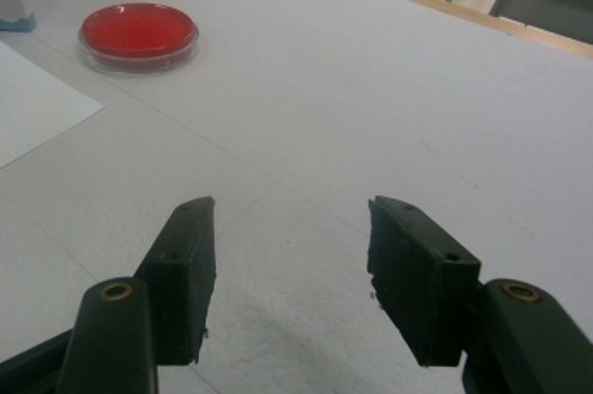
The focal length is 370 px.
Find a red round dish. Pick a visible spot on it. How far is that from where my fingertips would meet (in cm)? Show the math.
Where the fingertips would meet: pixel (289, 226), depth ~ 11.2 cm
Red round dish: pixel (136, 35), depth ~ 25.0 cm
Ahead = object depth - fingertip depth = 25.0 - 11.2 = 13.8 cm
Right of the fingertips ~ -9.2 cm
Down from the fingertips ~ -12.1 cm
Straight-line distance = sqrt(ahead**2 + right**2 + down**2) = sqrt(13.8**2 + (-9.2)**2 + (-12.1)**2) = 20.5 cm
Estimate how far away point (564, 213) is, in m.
0.191
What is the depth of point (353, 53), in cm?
28.4
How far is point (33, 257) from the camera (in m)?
0.149
